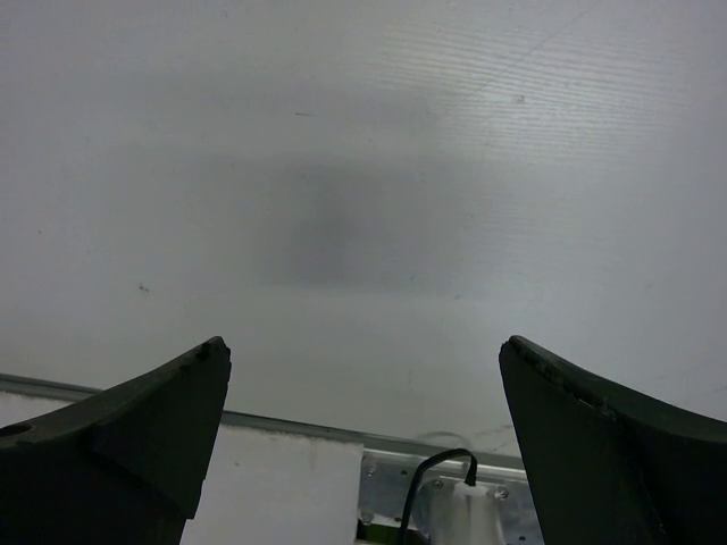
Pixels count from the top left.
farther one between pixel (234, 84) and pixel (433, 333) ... pixel (433, 333)
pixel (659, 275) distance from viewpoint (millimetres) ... 326
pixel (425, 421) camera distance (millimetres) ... 397
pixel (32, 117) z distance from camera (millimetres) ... 337
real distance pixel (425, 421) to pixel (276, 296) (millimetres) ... 171
